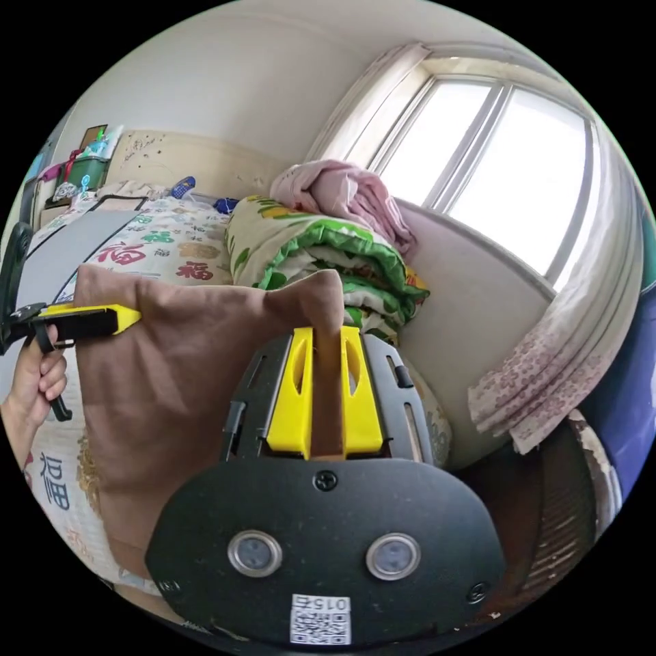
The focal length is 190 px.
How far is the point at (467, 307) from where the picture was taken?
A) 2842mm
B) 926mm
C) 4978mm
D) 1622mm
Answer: B
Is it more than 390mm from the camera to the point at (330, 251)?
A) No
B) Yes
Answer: B
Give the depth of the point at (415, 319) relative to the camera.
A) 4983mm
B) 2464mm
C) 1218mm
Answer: C
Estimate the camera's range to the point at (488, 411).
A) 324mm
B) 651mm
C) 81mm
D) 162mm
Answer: B
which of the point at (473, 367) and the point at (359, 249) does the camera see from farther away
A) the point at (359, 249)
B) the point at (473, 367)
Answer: B
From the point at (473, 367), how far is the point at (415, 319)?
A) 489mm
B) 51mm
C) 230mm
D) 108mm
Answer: A
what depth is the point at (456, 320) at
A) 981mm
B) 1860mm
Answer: A
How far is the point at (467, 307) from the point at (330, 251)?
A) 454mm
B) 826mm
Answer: B
